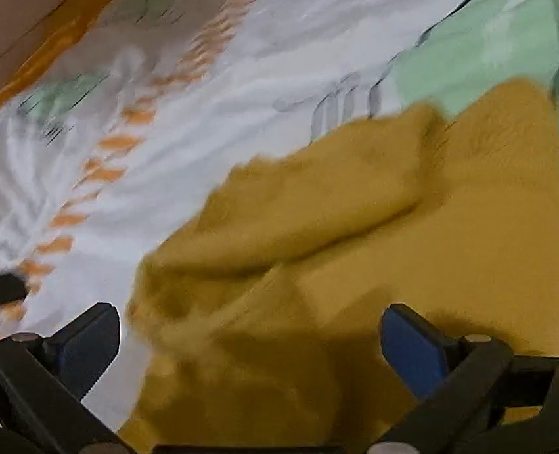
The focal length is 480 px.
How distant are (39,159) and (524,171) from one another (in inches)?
22.29

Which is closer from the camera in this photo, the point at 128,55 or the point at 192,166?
the point at 192,166

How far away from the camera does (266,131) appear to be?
0.363 metres

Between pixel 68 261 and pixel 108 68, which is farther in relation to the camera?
pixel 108 68

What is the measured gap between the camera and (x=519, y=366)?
0.274 ft

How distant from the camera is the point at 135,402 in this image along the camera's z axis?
0.763ft

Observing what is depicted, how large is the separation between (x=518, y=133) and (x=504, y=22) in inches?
5.86

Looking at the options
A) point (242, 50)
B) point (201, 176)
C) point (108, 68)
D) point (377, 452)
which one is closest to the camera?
point (377, 452)

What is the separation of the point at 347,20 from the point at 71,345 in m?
0.393

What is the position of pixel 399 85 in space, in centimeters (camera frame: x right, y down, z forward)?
(8.1, -9.4, 31.3)

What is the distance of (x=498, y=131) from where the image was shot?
0.622ft

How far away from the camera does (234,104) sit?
1.409 feet

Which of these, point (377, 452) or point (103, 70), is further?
point (103, 70)

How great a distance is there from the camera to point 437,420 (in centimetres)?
6.6

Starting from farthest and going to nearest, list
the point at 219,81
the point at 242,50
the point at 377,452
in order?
1. the point at 242,50
2. the point at 219,81
3. the point at 377,452

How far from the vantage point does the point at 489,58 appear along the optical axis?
28.2cm

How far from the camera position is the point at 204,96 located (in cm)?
46.1

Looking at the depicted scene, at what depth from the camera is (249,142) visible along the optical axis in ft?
1.200

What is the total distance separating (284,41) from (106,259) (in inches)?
10.45

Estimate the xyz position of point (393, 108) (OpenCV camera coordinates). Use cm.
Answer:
(7.4, -7.6, 30.5)

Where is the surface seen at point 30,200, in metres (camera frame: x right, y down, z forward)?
(-0.304, -0.029, 0.547)

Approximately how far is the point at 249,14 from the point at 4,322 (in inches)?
18.72

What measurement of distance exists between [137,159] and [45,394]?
41.3cm
